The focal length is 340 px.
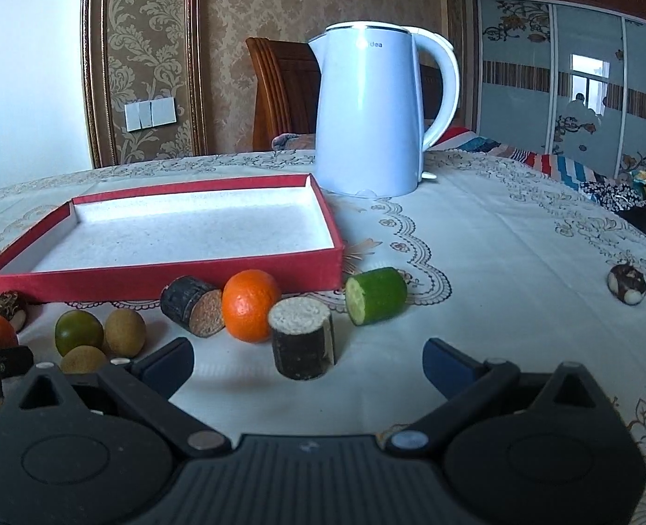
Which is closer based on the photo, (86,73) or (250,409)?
(250,409)

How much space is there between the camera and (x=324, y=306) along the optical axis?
18.6 centimetres

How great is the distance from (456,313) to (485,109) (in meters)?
3.722

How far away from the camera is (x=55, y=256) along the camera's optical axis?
29.9 centimetres

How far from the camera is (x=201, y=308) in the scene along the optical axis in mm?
200

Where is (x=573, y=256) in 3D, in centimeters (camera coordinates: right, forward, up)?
(27.2, 30.6, 0.5)

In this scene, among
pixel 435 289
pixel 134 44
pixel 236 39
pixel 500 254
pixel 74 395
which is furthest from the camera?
pixel 236 39

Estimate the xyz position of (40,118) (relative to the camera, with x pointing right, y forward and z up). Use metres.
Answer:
(-0.866, 0.738, 0.443)

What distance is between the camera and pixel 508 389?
7.4 cm

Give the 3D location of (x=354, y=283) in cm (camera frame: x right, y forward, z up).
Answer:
(2.0, 21.9, -1.3)

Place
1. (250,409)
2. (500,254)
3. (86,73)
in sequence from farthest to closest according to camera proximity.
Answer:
(86,73), (500,254), (250,409)

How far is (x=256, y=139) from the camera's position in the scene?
132.0cm

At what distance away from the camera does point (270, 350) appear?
0.201 metres

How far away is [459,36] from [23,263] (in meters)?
3.255

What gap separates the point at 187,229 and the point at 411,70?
34.9 centimetres

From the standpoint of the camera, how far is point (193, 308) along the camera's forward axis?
0.637 feet

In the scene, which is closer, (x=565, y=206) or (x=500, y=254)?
(x=500, y=254)

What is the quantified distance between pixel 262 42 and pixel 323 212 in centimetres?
120.8

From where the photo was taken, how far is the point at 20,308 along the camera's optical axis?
0.199 m

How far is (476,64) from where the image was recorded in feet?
9.576

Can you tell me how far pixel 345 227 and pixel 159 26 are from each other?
1.051 meters
